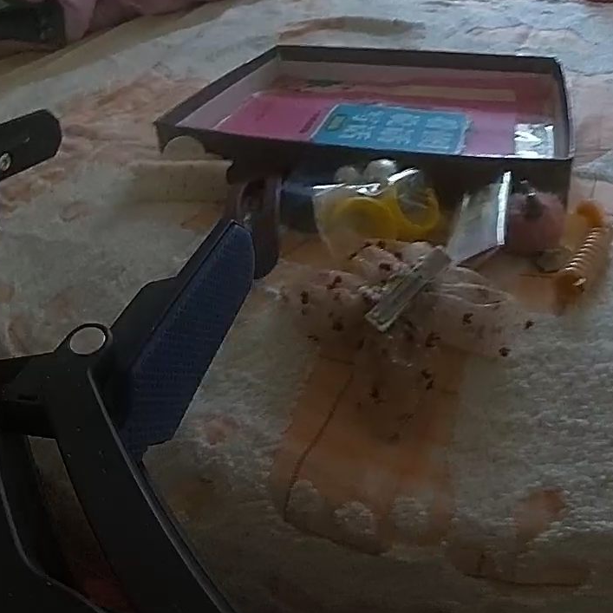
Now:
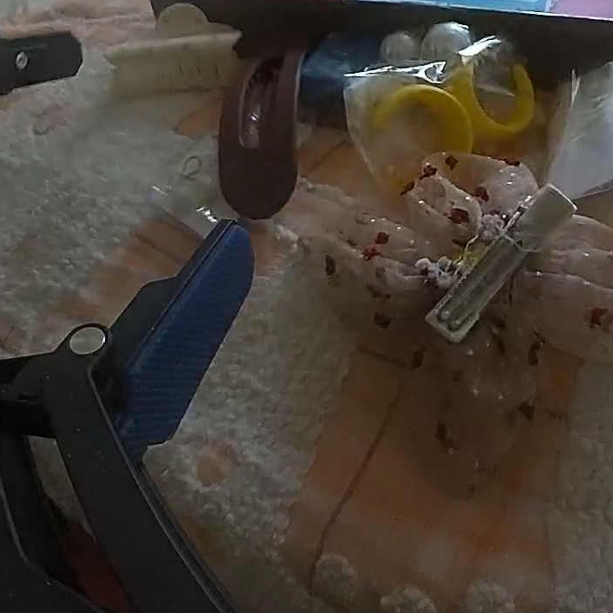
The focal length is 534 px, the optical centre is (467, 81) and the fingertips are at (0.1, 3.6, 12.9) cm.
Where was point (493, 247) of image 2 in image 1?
[404, 279]
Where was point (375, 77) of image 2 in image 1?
[333, 189]
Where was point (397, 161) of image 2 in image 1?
[345, 245]
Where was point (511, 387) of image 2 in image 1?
[416, 360]
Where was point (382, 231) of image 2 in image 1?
[338, 275]
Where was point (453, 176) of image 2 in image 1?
[382, 246]
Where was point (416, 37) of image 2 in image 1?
[359, 169]
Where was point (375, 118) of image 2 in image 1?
[332, 214]
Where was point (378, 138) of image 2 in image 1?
[333, 229]
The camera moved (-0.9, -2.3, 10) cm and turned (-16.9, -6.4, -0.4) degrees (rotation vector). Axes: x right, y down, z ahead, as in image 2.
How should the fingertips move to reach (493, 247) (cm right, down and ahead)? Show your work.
Match in image 1: (404, 279)
Lens distortion: too large to triangulate
Depth ≈ 12.9 cm
Right of the camera ≈ 0.6 cm
Down from the camera ≈ 4.2 cm
From the fingertips = (right, down, depth) - fingertips = (0.6, 4.2, 12.9) - (0.1, 3.6, 12.9) = (0.5, 0.6, 0.0) cm
Between the fingers? yes
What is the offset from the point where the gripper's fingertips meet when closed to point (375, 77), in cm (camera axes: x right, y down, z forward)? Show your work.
Match in image 1: (333, 189)
Lens distortion: too large to triangulate
Depth ≈ 17.7 cm
Right of the camera = (x - centre x) · depth / focal length = (375 - 467) · 17.7 / 534 = -3.0 cm
Down from the camera = (y - centre y) · depth / focal length = (77 - 81) · 17.7 / 534 = -0.1 cm
From the fingertips = (right, down, depth) - fingertips = (-3.0, -0.1, 17.7) - (0.1, 3.6, 12.9) = (-3.1, -3.7, 4.8) cm
Between the fingers? no
